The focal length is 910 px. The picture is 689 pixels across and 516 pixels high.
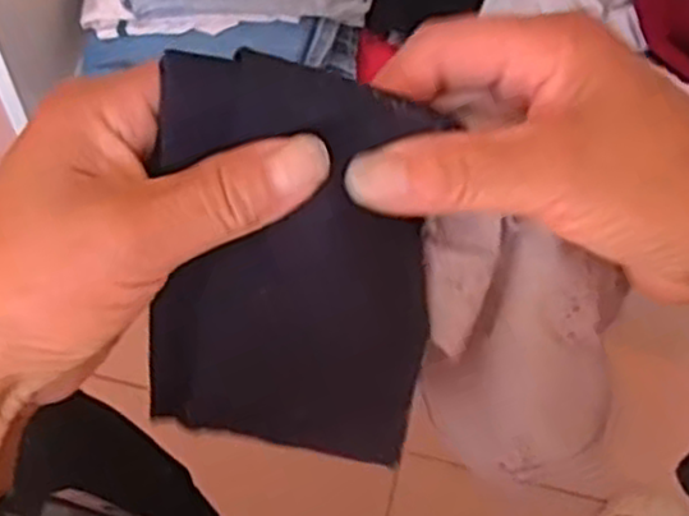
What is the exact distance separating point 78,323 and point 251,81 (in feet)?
0.261

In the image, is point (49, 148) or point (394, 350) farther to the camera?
point (394, 350)

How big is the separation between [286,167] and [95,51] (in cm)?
64.9

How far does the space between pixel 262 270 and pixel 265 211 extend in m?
0.020

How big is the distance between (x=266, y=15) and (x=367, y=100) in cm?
57.4

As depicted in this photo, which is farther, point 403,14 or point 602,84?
point 403,14

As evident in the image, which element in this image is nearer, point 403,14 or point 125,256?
point 125,256

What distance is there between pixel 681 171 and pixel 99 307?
6.16 inches

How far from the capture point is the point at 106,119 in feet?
0.797

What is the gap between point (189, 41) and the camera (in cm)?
83.4

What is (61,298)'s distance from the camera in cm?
22.9

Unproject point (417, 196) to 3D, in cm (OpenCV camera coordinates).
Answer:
(2.0, -1.7, 25.4)

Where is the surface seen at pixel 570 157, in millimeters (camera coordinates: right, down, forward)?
(60, -27, 243)

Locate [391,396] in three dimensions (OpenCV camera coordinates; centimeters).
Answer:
(1.4, 4.2, 27.2)

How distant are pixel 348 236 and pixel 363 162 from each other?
0.021 meters

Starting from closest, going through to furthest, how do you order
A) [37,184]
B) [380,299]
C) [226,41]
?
[37,184] < [380,299] < [226,41]

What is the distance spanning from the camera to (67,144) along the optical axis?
0.777ft

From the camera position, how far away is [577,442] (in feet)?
0.993

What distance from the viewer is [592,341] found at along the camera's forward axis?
28.6cm

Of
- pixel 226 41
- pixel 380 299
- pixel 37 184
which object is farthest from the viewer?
pixel 226 41

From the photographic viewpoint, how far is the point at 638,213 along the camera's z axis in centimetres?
24.6

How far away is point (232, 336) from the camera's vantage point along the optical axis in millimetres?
267

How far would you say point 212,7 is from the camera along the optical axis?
78.4 centimetres
